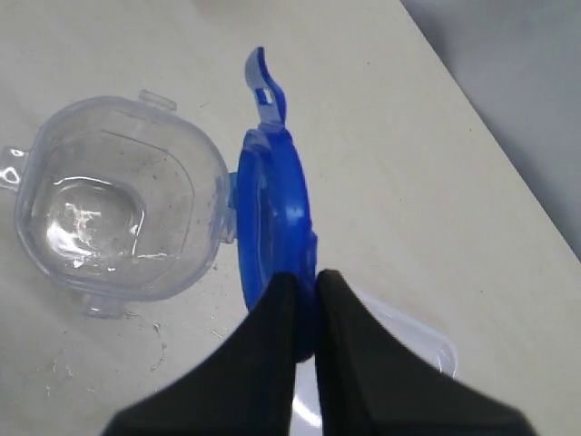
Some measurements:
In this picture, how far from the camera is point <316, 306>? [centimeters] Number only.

10.5

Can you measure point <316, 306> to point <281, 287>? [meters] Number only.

0.010

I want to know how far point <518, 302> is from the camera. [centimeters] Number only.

57.0

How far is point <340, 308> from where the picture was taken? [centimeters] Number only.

9.3

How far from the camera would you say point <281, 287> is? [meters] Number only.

0.104

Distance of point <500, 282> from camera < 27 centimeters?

nope

